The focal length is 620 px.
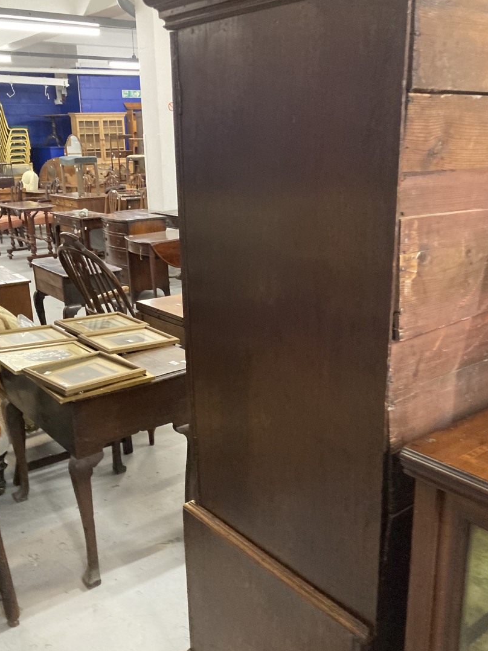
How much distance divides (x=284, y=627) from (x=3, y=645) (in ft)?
3.53

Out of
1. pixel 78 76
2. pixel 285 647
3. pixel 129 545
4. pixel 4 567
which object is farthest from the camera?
pixel 78 76

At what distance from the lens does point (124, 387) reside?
6.51 feet

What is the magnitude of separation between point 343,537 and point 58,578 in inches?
56.6

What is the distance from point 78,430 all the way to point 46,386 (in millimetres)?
175

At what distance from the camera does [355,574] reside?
1053mm

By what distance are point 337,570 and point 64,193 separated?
9573mm

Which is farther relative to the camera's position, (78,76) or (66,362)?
(78,76)

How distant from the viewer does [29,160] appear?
15.1m

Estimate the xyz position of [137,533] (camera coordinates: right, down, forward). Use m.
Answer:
(-0.41, 0.81, 2.36)

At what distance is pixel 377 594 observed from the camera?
1023mm

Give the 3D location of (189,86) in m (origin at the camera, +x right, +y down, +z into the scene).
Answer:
(-0.10, -0.45, 1.17)

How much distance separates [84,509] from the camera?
6.68ft

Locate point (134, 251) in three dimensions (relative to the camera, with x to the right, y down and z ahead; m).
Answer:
(-0.90, -0.60, 5.04)

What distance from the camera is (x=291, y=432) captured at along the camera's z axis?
1125 mm

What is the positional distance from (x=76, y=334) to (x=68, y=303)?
181 centimetres

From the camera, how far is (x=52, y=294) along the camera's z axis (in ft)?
14.4

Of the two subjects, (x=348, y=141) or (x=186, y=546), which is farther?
(x=186, y=546)

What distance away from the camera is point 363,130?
87cm

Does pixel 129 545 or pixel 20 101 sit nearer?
pixel 129 545

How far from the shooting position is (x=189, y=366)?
1348mm

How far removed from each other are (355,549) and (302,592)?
182 mm

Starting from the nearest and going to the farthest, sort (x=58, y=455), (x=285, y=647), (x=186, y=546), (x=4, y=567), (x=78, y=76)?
(x=285, y=647) < (x=186, y=546) < (x=4, y=567) < (x=58, y=455) < (x=78, y=76)
